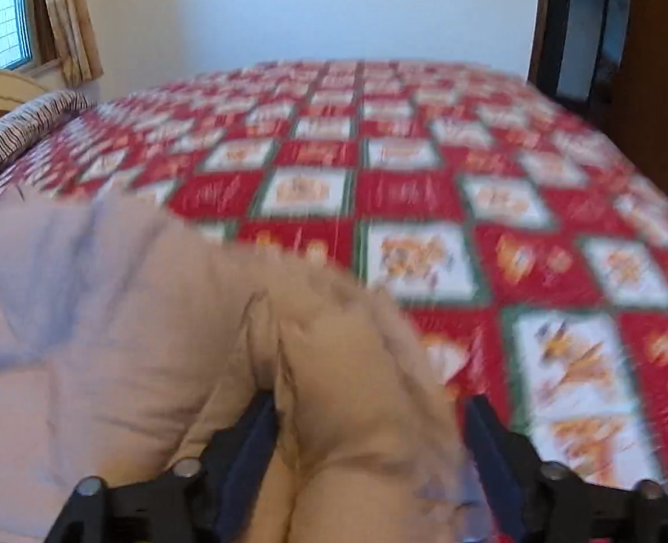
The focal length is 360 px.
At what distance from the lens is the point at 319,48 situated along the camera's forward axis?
65.94 inches

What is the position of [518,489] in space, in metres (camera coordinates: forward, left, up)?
(0.059, -0.039, -0.047)

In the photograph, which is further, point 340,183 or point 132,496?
point 340,183

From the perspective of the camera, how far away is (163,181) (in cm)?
39.0

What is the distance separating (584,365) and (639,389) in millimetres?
44

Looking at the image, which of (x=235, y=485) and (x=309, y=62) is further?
(x=309, y=62)

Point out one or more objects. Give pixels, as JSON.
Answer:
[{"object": "jacket", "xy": [118, 330]}]

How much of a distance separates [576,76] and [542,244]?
4.055m

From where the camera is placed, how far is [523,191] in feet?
1.059

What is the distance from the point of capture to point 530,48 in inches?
60.87

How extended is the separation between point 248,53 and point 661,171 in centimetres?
245.4

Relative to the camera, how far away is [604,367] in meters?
0.166

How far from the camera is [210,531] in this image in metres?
0.055

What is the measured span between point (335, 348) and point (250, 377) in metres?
0.032

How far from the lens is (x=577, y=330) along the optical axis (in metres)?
0.189

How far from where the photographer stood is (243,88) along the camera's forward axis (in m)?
0.775

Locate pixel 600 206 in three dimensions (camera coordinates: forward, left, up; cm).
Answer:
(30.2, -28.3, 7.9)

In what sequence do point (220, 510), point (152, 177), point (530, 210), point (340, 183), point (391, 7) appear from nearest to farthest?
point (220, 510) → point (530, 210) → point (340, 183) → point (152, 177) → point (391, 7)
